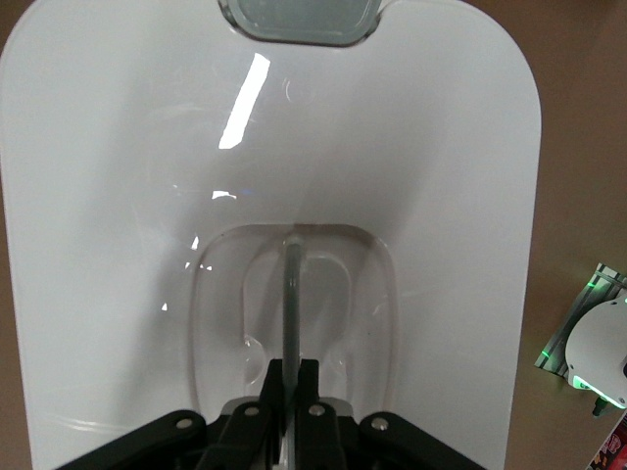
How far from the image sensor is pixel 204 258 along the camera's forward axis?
18.0cm

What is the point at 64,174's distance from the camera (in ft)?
0.516

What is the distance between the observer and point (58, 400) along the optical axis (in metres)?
0.170

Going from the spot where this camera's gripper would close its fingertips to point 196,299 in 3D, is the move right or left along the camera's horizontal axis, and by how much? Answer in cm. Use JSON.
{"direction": "left", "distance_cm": 4.7}

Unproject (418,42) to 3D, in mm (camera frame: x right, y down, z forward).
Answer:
(44, -84, 161)

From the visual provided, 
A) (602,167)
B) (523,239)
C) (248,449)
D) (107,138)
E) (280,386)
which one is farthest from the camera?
(602,167)

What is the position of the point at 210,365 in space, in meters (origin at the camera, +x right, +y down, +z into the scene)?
(-0.052, 0.062, 0.184)

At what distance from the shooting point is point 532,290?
1.890 ft

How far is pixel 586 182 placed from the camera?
53.7 centimetres

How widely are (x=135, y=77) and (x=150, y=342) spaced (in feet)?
0.389

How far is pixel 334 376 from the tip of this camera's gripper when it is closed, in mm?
34

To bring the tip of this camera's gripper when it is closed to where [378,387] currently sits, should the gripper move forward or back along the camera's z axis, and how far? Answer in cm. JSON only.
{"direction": "forward", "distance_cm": 3.2}

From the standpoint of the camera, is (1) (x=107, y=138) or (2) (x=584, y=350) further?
(2) (x=584, y=350)

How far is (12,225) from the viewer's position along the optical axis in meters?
0.153

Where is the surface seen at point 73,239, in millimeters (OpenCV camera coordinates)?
(-106, 0, 164)

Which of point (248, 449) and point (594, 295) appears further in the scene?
point (594, 295)

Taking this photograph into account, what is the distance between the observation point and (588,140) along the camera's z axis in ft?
1.686

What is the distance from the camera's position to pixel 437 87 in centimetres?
16.8

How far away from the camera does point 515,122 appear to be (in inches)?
6.76

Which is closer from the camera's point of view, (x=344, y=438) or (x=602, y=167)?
(x=344, y=438)

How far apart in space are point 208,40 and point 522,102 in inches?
5.48

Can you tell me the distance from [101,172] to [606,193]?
2.127 feet

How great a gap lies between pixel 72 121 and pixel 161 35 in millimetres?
50

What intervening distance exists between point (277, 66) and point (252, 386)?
0.482 ft

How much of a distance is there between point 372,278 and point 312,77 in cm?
9.8

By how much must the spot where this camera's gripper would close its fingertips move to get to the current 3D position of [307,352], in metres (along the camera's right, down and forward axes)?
(0.006, -0.006, 0.023)

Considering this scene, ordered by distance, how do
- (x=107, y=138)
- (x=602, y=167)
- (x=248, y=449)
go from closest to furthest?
1. (x=248, y=449)
2. (x=107, y=138)
3. (x=602, y=167)
